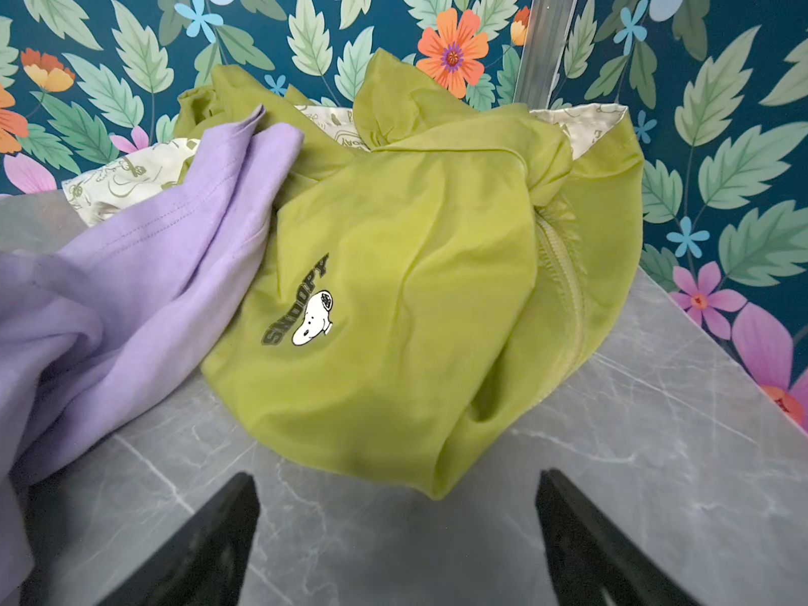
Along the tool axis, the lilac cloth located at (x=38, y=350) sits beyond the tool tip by 2.4 inches.
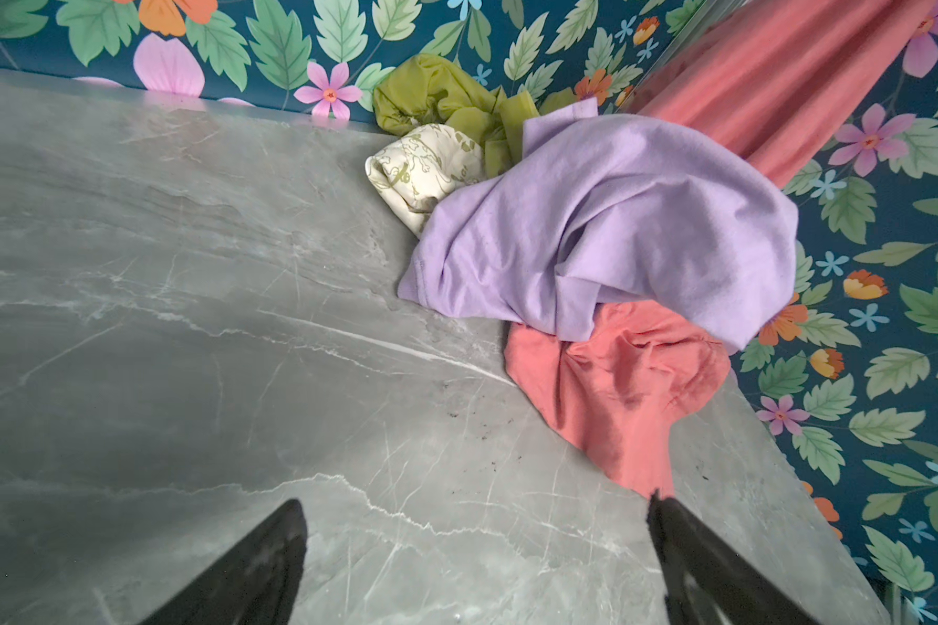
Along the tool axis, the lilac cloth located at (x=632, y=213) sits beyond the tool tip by 6.9 inches.
